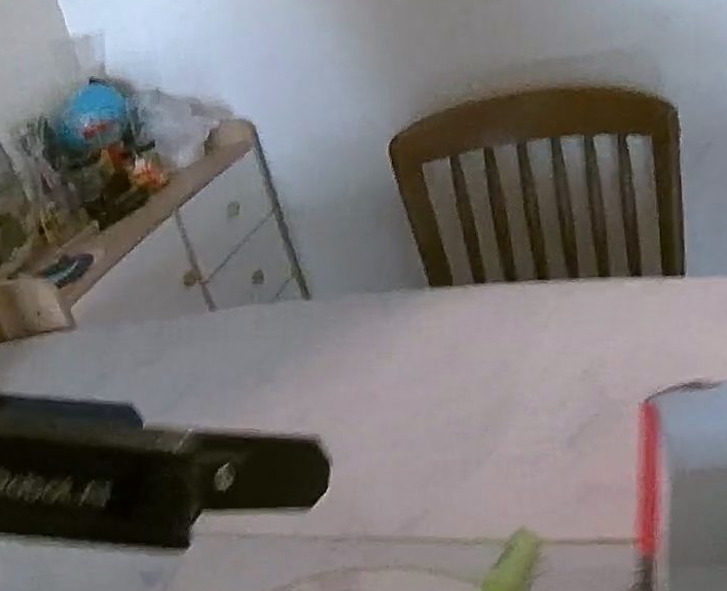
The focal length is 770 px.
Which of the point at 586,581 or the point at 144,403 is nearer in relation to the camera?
the point at 586,581

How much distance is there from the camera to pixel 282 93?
1387 mm

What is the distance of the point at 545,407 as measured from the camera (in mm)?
510

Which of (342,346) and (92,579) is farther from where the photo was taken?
(342,346)

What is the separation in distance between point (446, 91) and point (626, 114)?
13.05 inches

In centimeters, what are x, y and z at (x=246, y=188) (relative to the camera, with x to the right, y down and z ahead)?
(-21.6, -19.6, 138.8)

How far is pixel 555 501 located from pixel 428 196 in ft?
2.830

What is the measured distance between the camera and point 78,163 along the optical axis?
4.296 ft

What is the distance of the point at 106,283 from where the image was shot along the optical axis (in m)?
1.013

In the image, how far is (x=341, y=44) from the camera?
1.307 meters

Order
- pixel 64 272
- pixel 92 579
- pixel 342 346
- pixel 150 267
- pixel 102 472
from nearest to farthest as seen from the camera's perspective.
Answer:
pixel 102 472 → pixel 92 579 → pixel 342 346 → pixel 64 272 → pixel 150 267

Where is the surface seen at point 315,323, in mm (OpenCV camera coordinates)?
(-45, 25, 717)

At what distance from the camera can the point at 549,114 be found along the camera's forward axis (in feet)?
3.765

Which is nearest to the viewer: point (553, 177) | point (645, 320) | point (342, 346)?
point (645, 320)

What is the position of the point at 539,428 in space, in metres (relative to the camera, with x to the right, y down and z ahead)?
(0.115, 0.087, 0.490)

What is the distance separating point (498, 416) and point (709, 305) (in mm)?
199

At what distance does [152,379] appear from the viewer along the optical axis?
0.722 m

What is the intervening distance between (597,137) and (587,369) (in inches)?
28.36

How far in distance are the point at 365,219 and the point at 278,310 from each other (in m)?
0.714

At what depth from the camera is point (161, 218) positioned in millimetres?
1155

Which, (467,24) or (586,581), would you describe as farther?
(467,24)

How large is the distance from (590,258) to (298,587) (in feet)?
3.103

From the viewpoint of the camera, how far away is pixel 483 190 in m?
1.255
